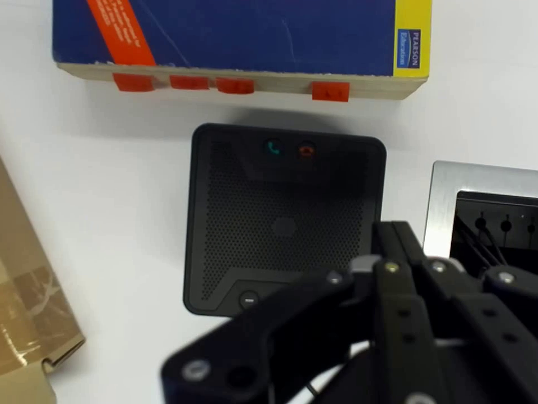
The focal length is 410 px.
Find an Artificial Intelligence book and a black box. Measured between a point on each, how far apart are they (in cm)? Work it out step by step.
Artificial Intelligence book: at (267, 33), depth ≈ 26.8 cm
Black box: at (283, 219), depth ≈ 25.3 cm
Difference across the image ≈ 12.1 cm
Depth difference = 26.8 − 25.3 = 1.5 cm
Total distance = √(difference across the image² + depth difference²) = √(12.1² + 1.5²) = 12.2 cm
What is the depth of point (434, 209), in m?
0.330
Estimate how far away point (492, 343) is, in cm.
8.7
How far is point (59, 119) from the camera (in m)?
0.309
